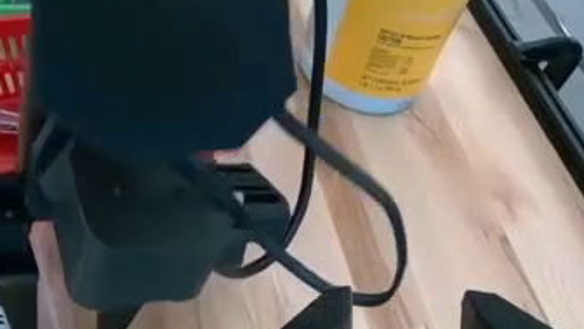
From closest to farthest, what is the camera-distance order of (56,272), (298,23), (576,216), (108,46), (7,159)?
1. (108,46)
2. (56,272)
3. (7,159)
4. (576,216)
5. (298,23)

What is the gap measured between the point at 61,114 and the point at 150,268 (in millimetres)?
71

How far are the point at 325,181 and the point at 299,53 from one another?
13.5cm

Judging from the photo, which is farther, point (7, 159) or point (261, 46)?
point (7, 159)

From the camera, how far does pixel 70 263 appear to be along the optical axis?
0.630ft

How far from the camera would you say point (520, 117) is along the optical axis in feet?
1.63

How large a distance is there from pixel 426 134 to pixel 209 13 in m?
0.34

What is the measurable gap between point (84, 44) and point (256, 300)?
9.15 inches

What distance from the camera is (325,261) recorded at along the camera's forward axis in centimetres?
36.3

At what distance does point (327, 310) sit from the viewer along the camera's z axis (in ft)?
0.30

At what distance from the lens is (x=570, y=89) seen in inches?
83.56

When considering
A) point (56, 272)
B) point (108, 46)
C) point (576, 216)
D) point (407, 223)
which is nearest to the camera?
point (108, 46)

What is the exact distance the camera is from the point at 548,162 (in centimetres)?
46.6

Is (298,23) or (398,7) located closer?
(398,7)

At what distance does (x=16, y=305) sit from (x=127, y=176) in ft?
0.30

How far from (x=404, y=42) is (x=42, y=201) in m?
0.27

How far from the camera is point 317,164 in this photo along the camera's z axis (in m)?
0.41

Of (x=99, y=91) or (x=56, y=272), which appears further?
(x=56, y=272)

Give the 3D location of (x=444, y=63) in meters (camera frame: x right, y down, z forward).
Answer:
(0.144, -0.094, 0.525)

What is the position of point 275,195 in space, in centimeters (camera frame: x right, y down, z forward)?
(-0.7, 1.6, 27.7)

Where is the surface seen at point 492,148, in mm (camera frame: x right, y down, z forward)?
(170, -13, 463)

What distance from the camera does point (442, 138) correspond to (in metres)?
0.46

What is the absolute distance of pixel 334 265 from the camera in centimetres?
36.2
